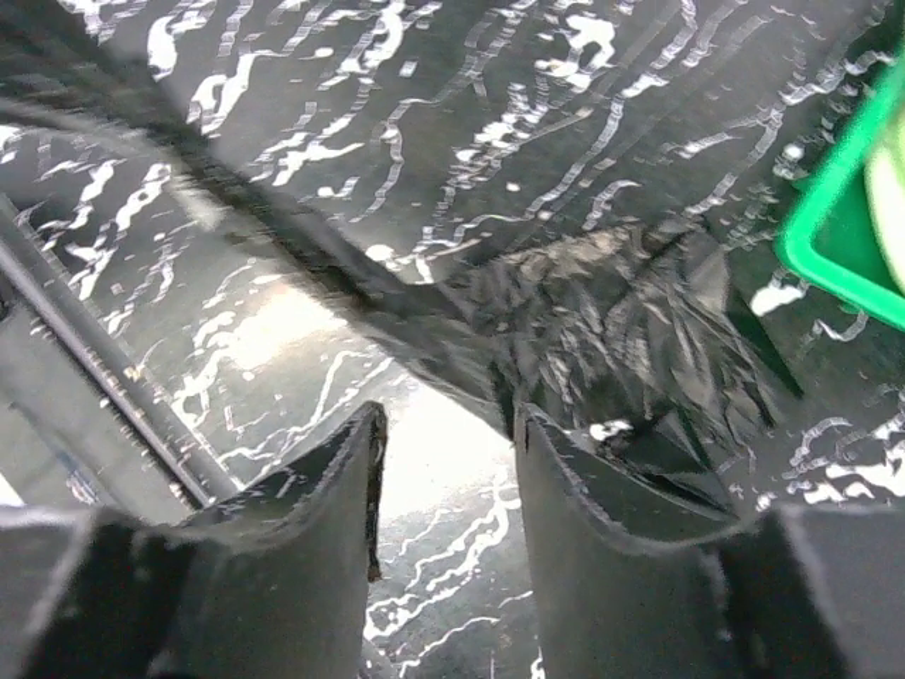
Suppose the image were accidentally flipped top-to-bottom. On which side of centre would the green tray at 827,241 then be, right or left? right
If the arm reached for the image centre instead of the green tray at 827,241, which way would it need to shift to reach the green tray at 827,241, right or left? right
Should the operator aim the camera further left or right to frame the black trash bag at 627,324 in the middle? right
